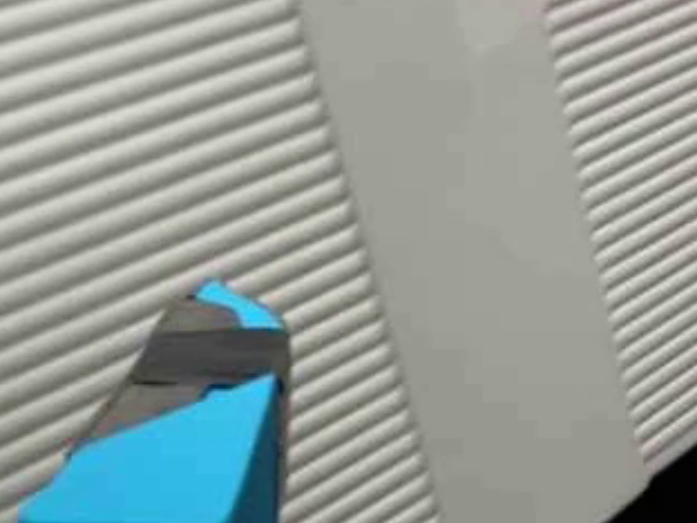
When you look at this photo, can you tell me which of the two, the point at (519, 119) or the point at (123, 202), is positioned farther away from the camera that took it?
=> The farther one is the point at (519, 119).
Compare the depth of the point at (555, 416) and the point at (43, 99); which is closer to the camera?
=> The point at (43, 99) is nearer.
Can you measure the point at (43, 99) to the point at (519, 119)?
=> Roughly 14.1cm in a straight line.
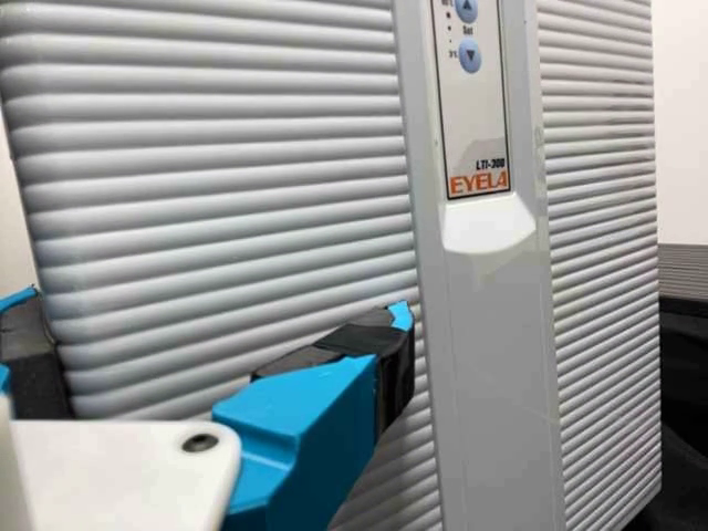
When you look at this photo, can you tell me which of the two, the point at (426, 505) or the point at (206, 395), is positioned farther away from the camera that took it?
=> The farther one is the point at (426, 505).
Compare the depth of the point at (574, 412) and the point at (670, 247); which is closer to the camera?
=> The point at (574, 412) is nearer.
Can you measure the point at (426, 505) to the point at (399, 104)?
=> Roughly 16.0cm in a straight line.
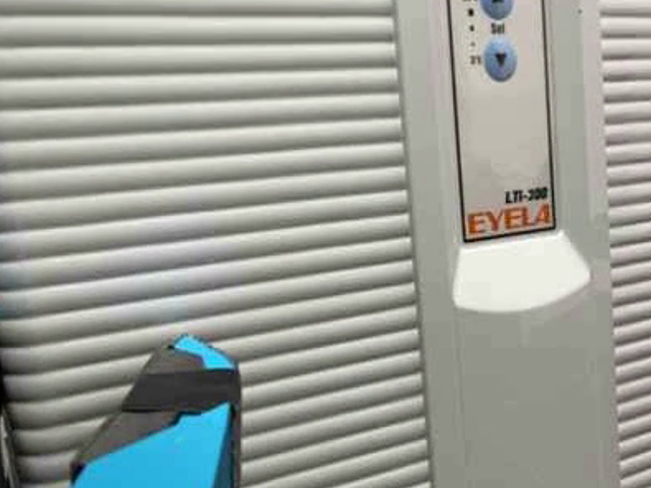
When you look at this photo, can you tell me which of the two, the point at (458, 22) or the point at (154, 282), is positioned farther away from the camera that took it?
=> The farther one is the point at (458, 22).
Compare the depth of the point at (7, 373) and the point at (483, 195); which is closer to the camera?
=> The point at (7, 373) is nearer.
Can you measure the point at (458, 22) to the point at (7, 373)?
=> Roughly 17.0cm in a straight line.
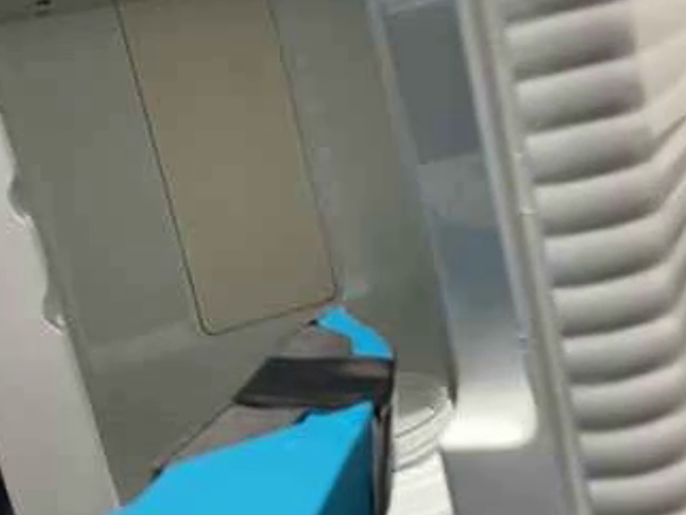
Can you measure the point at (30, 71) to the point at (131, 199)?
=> Roughly 5.0cm in a straight line.
